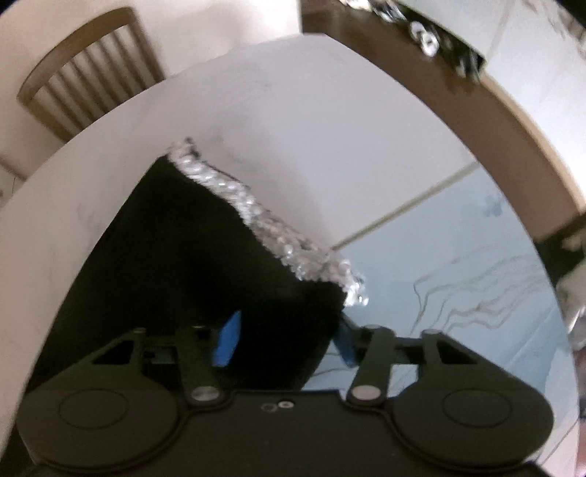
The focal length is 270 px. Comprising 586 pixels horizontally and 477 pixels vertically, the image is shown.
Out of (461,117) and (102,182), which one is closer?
(102,182)

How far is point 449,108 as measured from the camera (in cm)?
117.1

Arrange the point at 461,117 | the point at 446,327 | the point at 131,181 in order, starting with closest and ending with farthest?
the point at 446,327
the point at 131,181
the point at 461,117

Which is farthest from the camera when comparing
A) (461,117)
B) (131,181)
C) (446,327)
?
(461,117)

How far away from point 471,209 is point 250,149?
207 mm

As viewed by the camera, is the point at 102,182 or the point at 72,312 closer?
the point at 72,312

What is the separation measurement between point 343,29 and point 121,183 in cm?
191.5

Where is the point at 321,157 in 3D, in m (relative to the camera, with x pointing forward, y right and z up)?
(0.229, 0.025, 0.070)

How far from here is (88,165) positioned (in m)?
0.250

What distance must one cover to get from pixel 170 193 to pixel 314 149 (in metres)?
0.129

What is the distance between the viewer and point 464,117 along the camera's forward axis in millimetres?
1146

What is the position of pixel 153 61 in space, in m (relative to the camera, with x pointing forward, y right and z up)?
(0.703, -0.460, 0.608)

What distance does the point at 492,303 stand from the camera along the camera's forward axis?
0.184 meters

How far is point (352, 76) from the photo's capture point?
0.868 feet

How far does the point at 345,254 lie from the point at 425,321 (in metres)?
0.082

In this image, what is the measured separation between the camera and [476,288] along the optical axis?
18.9cm

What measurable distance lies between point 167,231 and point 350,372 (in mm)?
176

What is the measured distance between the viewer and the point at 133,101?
0.279 meters

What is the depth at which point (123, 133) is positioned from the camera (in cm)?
26.0

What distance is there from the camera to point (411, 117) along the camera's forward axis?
242mm

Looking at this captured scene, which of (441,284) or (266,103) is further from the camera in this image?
(266,103)

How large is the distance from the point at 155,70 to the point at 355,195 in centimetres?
91.7

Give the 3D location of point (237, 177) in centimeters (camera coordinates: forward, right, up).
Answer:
(22.7, -4.7, 5.2)
